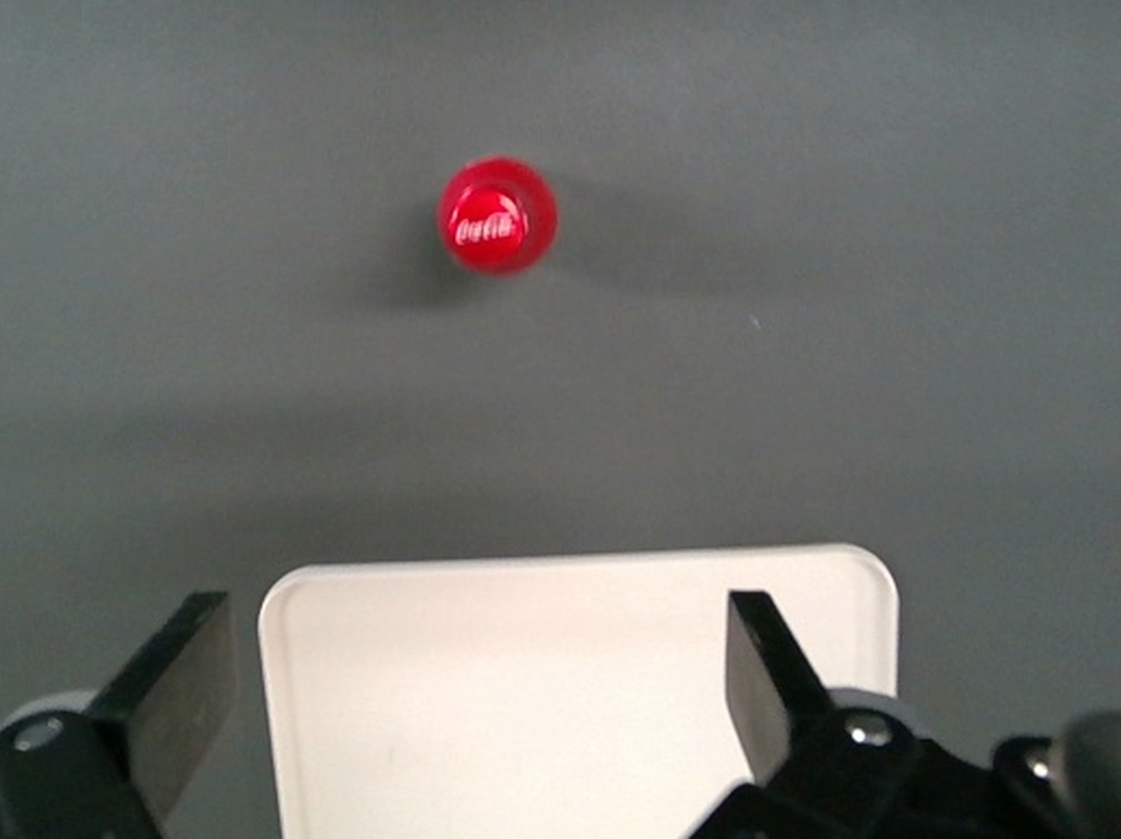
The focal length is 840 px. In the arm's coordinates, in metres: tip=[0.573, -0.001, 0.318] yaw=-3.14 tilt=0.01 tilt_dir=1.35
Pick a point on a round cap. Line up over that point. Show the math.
Round cap: at (499, 217)
Spot straight below the gripper: (511, 332)
Error right in the picture ≈ 0.000 m
Error up in the picture ≈ 0.068 m
Picture right, in the arm's axes = (cos(yaw), sin(yaw)) = (cos(-3.14), sin(-3.14)) = (-1.000, -0.002)
Picture up, in the arm's axes = (-sin(yaw), cos(yaw)) = (0.002, -1.000)
Move = error right × picture right + error up × picture up = 0.000 × (-1.000, -0.002) + 0.068 × (0.002, -1.000) = (0.000, -0.068) m
Target = tip + move = (0.573, -0.001) + (0.000, -0.068) = (0.573, -0.069) m
Distance to move = √(0.000² + (-0.068)²) = 0.068 m
Lined up before moving (within 0.02 m)? 0.068 ≥ 0.02, so no
